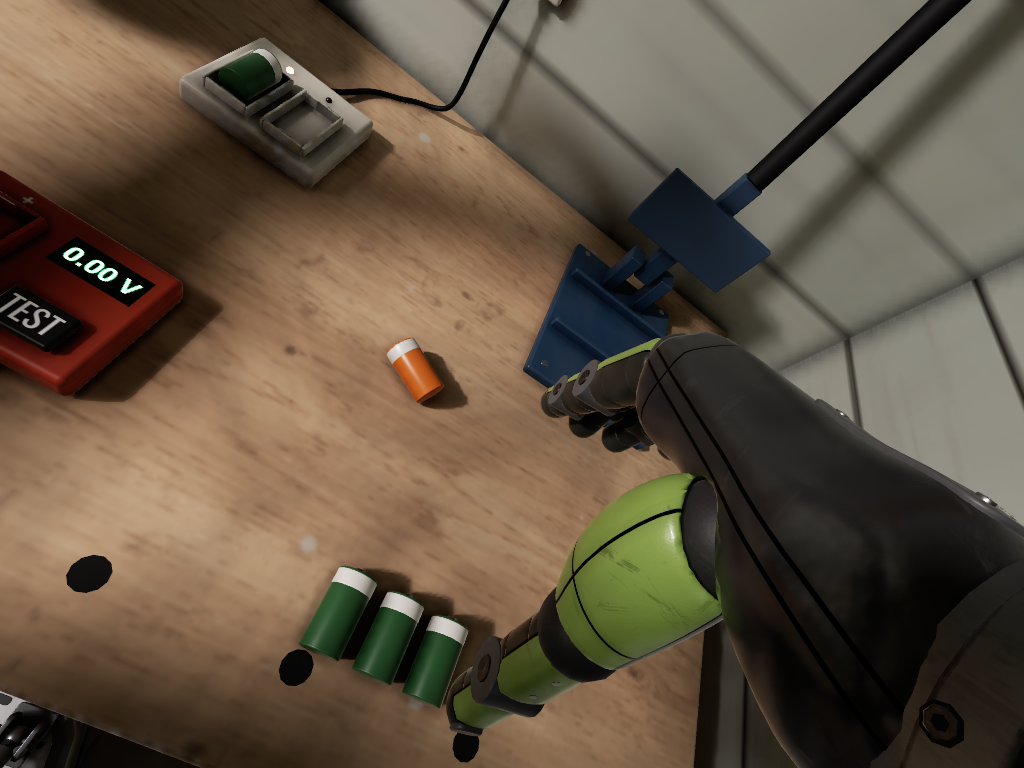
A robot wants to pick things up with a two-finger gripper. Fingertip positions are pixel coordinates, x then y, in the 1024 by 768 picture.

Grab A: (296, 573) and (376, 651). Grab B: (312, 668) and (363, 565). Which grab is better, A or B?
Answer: B

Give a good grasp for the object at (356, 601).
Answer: [[307, 675], [361, 558]]

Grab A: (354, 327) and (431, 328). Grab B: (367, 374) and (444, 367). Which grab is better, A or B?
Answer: B

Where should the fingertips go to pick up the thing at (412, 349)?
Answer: [[370, 387], [441, 358]]

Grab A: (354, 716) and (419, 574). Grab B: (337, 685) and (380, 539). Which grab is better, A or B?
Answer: A

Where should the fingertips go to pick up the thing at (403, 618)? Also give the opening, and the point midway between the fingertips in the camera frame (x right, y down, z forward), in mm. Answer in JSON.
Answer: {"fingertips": [[361, 716], [405, 567]], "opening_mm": 86, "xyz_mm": [-80, 160, 315]}

